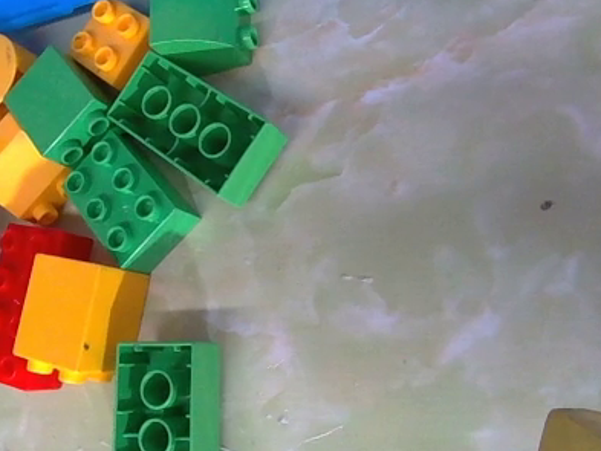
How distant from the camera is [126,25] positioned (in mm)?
237

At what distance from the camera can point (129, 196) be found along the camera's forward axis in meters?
0.220

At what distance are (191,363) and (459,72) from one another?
13.4cm

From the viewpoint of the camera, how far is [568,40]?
199mm

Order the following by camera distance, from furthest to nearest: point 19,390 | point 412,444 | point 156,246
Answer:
point 19,390, point 156,246, point 412,444

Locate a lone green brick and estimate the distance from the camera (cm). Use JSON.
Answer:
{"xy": [164, 441], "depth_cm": 20.3}

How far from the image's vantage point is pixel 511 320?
0.618 feet

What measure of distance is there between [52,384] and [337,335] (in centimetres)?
11.8

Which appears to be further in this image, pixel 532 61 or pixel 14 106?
pixel 14 106

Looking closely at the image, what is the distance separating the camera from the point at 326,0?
0.231 m

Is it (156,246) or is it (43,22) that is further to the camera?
(43,22)

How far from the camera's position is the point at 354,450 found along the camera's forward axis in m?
0.196

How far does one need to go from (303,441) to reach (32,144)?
0.155 m

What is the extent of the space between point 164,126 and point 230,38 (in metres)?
0.042

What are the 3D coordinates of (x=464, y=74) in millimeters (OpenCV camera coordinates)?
(56, -52, 208)

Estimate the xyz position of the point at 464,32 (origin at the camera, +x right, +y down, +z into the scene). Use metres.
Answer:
(0.056, -0.067, 0.211)

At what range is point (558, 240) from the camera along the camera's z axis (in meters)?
0.188

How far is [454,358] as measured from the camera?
0.191 meters
